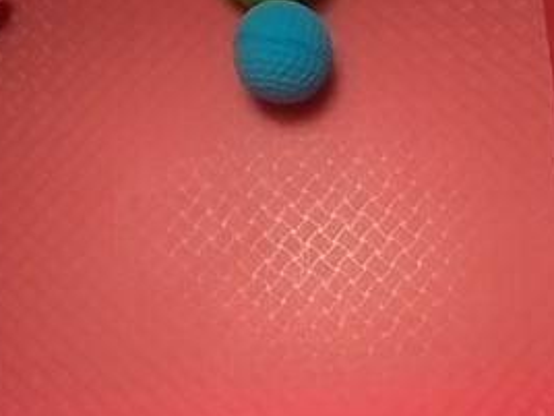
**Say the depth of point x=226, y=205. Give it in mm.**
333

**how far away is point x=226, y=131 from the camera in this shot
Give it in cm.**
34.3

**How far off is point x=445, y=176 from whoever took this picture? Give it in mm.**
322

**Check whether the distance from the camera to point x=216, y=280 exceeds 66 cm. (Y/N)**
N.

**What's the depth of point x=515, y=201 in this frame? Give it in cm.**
31.5

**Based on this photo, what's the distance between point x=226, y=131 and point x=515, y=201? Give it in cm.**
14.2

